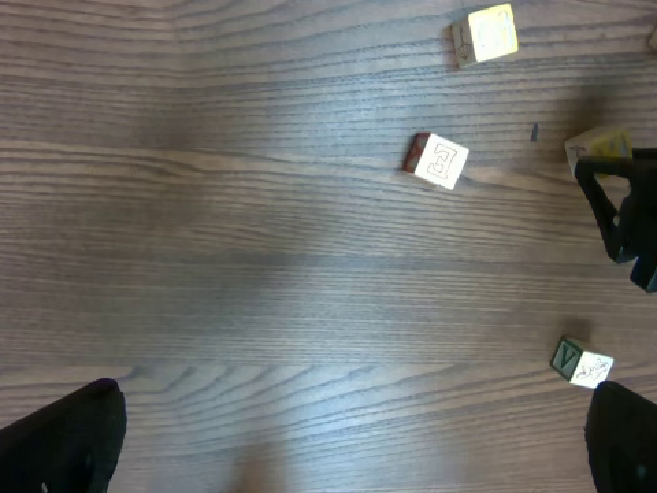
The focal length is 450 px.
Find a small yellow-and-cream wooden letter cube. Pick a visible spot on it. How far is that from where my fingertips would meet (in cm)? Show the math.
Where the fingertips would meet: at (345, 405), depth ≈ 9.5 cm
Small yellow-and-cream wooden letter cube: at (482, 33), depth ≈ 28.4 cm
Forward = object depth - fingertip depth = 28.4 - 9.5 = 18.9 cm
Right of the fingertips ≈ 8.6 cm
Down from the fingertips ≈ -17.1 cm
Straight-line distance = √(forward² + right² + down²) = √(18.9² + 8.6² + (-17.1)²) = 26.9 cm
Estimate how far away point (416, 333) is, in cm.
36.3
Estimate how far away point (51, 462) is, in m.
0.072
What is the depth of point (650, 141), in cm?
35.2
